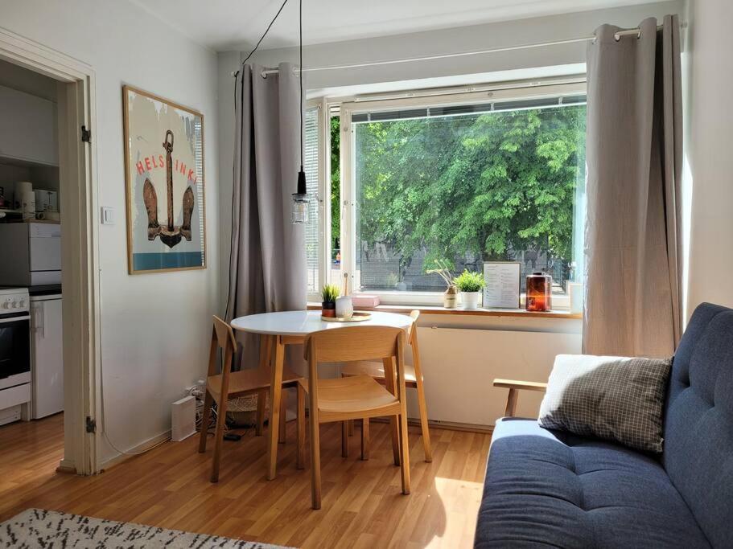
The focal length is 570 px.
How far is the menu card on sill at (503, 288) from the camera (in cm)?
357.0
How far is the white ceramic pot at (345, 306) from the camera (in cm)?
319.9
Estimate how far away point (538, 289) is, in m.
3.45
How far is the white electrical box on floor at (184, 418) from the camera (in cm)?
342.5
